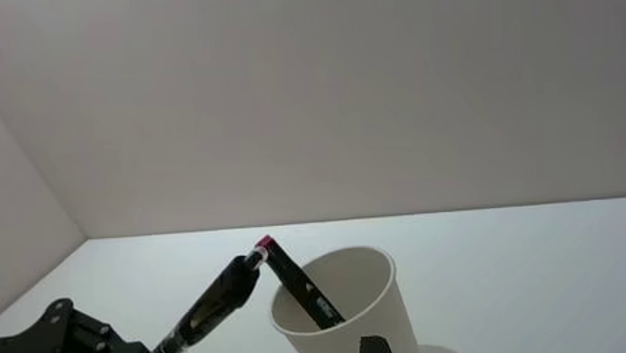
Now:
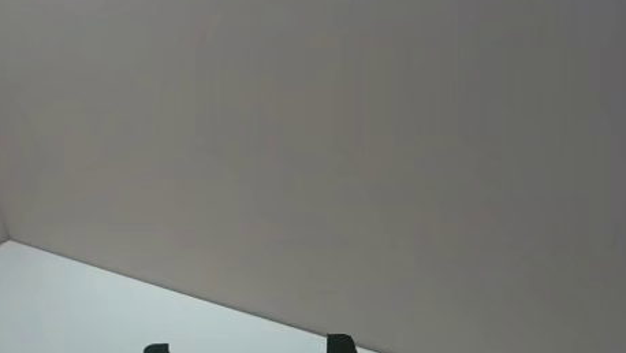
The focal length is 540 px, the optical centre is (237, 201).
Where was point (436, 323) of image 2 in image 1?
[440, 173]
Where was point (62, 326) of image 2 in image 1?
[158, 276]
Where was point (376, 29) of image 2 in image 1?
out of view
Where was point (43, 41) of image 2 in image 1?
[84, 59]
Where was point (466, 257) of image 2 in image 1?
[445, 114]
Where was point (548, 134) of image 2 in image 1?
[470, 5]
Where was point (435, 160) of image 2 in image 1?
[402, 50]
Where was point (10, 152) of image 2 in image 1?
[73, 162]
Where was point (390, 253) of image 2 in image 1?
[392, 131]
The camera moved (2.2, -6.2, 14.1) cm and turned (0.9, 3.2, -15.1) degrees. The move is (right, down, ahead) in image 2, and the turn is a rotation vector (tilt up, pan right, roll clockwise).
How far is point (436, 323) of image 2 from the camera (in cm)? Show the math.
In image 1: (440, 173)
Lens distortion: small
With the camera's turn undone = (440, 173) rotated by (-0.9, -3.2, 15.1) degrees = (406, 231)
Parallax in y = 231 - 323 = -92 px
Pixels from centre = 231 - 201 = 30 px
Depth = (focal length · move down - pixels from centre · move ahead) / parallax = (540 · (-6.2) - 30 · 14.1) / (-92) = (-3348 - 423) / (-92) = -3771 / (-92) = 41.0 cm
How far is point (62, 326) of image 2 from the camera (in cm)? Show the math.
In image 1: (158, 276)
Lens distortion: small
With the camera's turn undone = (158, 276) rotated by (-0.9, -3.2, 15.1) degrees = (109, 258)
Parallax in y = 258 - 326 = -68 px
Pixels from centre = 258 - 201 = 57 px
Depth = (focal length · move down - pixels from centre · move ahead) / parallax = (540 · (-6.2) - 57 · 14.1) / (-68) = (-3348 - 803.7) / (-68) = -4151.7 / (-68) = 61.1 cm
